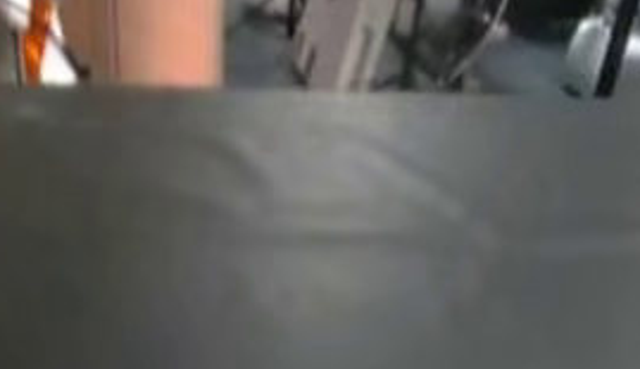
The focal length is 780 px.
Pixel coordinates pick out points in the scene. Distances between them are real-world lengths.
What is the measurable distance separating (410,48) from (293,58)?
87.2 cm

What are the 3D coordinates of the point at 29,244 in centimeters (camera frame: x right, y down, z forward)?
(-12.9, 2.6, 33.9)

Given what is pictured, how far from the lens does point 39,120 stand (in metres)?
0.470

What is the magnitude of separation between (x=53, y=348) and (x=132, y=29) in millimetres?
1504

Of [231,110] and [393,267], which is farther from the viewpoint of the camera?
[231,110]

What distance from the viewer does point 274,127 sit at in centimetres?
48.5

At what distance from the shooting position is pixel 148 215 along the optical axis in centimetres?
37.3

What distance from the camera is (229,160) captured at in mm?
435

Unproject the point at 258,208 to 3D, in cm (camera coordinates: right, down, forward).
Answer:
(-3.1, 1.2, 38.7)

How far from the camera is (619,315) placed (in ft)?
1.065

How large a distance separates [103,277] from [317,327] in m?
0.093

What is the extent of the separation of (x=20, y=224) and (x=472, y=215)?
0.219 metres

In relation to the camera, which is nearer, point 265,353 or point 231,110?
point 265,353

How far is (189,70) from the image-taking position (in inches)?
61.80

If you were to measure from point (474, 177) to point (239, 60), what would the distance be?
2.782 meters

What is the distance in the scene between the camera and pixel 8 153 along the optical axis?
424mm

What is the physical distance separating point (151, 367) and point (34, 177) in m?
0.171

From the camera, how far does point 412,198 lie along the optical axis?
0.411 metres

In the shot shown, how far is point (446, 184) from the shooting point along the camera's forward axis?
1.410ft

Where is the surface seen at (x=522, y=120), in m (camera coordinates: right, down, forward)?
(0.131, -0.040, 0.529)
